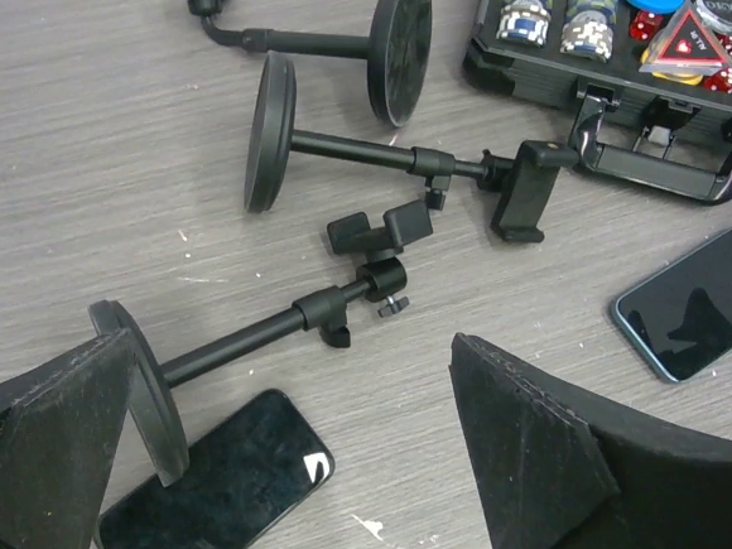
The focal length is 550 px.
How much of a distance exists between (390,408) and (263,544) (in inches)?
4.74

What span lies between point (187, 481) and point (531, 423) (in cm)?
29.5

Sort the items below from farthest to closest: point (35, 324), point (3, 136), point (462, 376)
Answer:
point (3, 136) → point (35, 324) → point (462, 376)

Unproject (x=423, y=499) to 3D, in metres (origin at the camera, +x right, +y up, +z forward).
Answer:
(0.036, -0.146, 0.361)

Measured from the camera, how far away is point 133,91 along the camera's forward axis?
1.484ft

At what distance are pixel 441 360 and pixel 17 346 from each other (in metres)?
0.302

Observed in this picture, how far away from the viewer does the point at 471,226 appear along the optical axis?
44.4cm

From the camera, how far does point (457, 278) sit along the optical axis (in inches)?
16.72

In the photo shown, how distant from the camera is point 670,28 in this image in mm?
474

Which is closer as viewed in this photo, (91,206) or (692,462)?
(692,462)

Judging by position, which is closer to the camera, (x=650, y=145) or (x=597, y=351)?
(x=597, y=351)

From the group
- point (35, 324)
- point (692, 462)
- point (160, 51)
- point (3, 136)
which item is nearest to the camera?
point (692, 462)

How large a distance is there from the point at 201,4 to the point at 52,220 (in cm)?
22.8

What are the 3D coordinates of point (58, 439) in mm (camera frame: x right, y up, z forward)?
(-58, -31, 97)

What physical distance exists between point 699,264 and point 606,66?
0.559 feet

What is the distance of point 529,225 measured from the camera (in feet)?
1.427

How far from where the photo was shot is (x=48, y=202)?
1.321ft

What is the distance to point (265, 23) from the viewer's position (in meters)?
0.500

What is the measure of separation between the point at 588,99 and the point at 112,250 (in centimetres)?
39.0

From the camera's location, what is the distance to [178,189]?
16.62 inches

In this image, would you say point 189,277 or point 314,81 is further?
point 314,81

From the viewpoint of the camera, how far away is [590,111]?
45.4 cm

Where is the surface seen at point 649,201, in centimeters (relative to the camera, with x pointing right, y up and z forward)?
(22.9, 6.0, 47.4)
